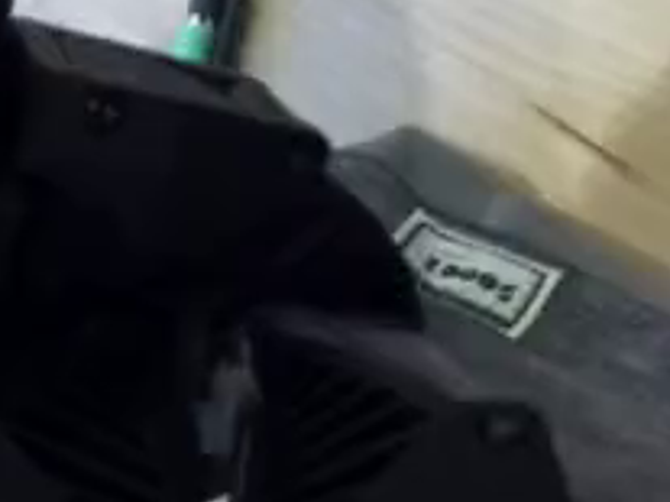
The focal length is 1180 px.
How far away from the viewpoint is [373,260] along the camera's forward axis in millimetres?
221

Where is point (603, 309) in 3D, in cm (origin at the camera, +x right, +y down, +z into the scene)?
(5.6, 1.2, 25.7)

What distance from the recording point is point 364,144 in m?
0.319

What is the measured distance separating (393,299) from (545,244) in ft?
0.247

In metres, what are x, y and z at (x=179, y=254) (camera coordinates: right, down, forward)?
(-0.026, 0.001, 0.194)

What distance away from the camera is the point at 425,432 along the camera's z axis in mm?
161

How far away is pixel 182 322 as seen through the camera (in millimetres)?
192

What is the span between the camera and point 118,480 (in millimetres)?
158

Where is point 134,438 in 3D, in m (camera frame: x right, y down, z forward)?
(-0.028, 0.026, 0.164)

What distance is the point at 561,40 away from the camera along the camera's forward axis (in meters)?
0.305

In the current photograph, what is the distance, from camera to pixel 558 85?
30.5cm

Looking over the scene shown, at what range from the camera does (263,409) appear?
17.3 cm

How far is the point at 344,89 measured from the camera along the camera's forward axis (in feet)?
1.058
